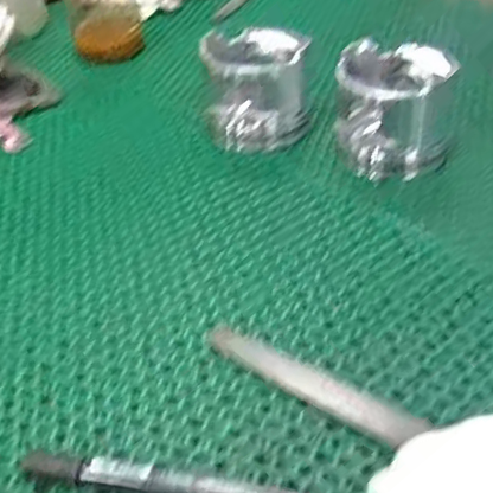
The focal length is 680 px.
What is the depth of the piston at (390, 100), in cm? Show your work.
Opposite edges: (407, 42), (407, 181)
True size: about 11.4 cm
Size in the image = 181 - 42 = 139 px
Depth = focal length * true size / size in the image = 680 * 11.4 / 139 = 55.8 cm
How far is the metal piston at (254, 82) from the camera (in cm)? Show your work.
Opposite edges: (254, 27), (254, 152)
True size: about 11.2 cm
Size in the image = 152 - 27 = 125 px
Depth = focal length * true size / size in the image = 680 * 11.2 / 125 = 60.9 cm
